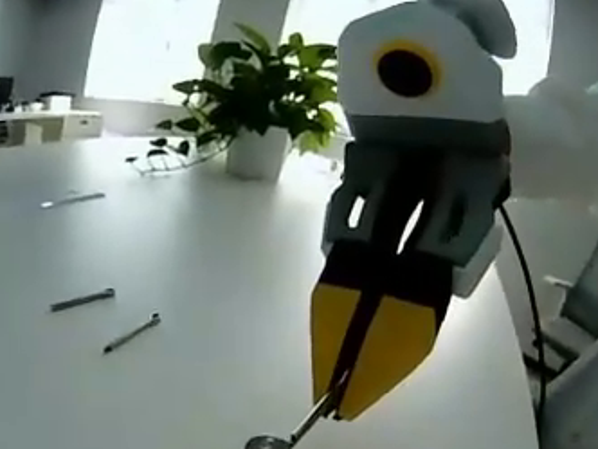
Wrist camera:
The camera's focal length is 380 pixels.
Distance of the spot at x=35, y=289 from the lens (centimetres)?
23.5 centimetres
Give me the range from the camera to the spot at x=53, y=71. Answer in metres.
3.741 metres
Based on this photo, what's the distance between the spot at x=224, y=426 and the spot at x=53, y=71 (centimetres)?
504.0 centimetres
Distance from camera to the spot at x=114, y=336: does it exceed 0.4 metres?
No
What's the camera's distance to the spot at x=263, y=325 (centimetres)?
27.3 centimetres
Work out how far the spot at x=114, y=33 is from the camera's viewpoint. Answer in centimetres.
333.6 centimetres
